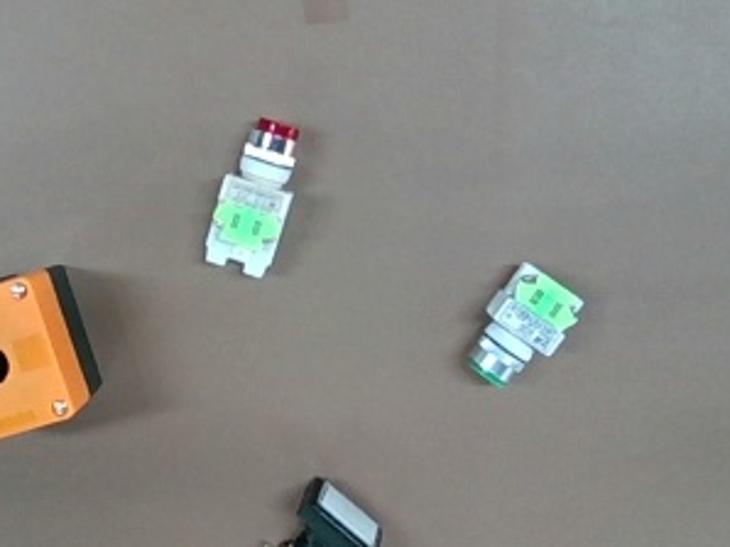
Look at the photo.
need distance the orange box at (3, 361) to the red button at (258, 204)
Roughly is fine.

They're about 16 cm apart.

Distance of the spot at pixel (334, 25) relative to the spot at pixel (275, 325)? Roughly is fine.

~17 cm

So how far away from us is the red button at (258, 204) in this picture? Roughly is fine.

Close to 50 cm.

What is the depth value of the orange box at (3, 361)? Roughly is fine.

It's about 48 cm away.

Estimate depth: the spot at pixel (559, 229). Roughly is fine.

It's 53 cm away.

